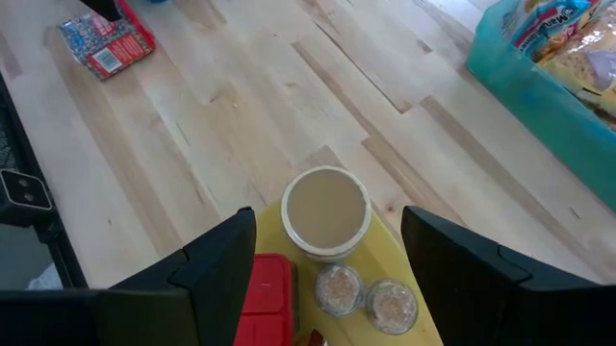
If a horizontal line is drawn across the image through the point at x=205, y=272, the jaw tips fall above it.
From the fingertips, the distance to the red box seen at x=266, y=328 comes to 13 cm.
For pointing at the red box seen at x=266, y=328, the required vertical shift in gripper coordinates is down.
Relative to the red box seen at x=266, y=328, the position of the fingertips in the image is higher.
